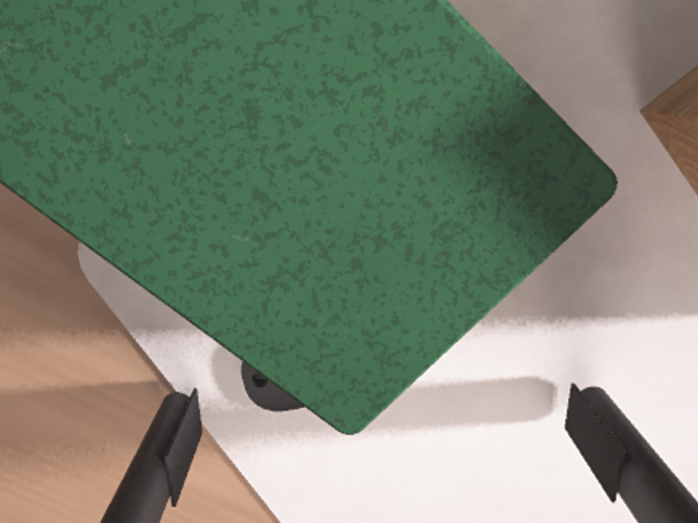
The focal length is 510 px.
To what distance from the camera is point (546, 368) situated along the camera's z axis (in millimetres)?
126

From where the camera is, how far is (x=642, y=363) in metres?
0.13

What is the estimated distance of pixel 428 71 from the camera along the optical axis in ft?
0.21

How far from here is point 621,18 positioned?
0.328 feet

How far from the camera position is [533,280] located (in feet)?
0.39

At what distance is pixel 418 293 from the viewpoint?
0.245 ft

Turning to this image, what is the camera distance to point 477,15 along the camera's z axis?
99mm

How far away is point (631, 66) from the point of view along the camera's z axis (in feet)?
0.34
